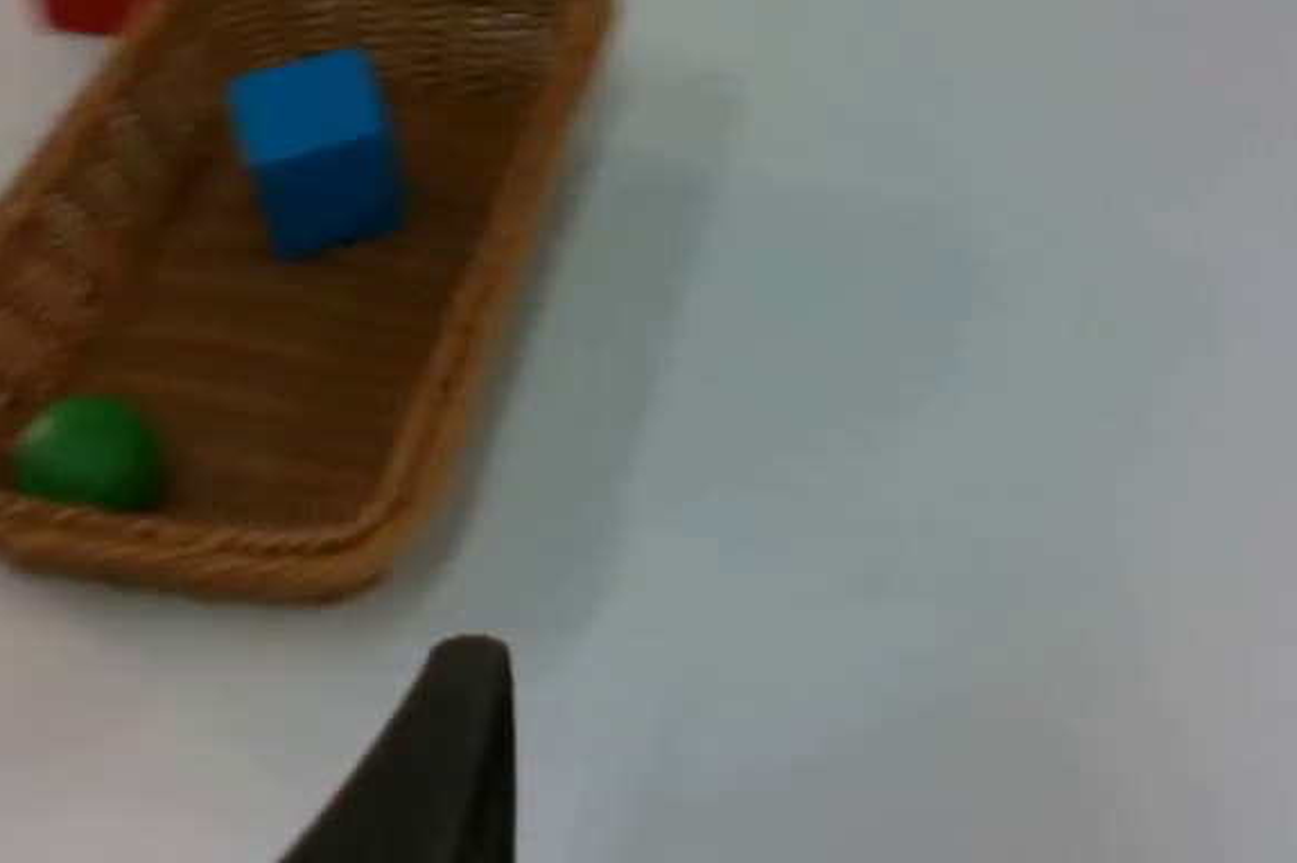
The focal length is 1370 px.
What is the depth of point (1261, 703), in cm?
41.1
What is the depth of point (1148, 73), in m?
0.60
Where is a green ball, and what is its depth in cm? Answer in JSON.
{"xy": [89, 450], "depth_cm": 42.1}
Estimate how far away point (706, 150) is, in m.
0.58
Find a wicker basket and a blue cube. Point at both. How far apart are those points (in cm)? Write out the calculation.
Wicker basket: at (306, 389), depth: about 48.1 cm
Blue cube: at (310, 118), depth: about 49.5 cm
Offset in the image plane: about 9.7 cm
Depth offset = 49.5 - 48.1 = 1.4 cm
Total distance = sqrt(offset in the image plane^2 + depth offset^2) = sqrt(9.7^2 + 1.4^2) = 9.8 cm
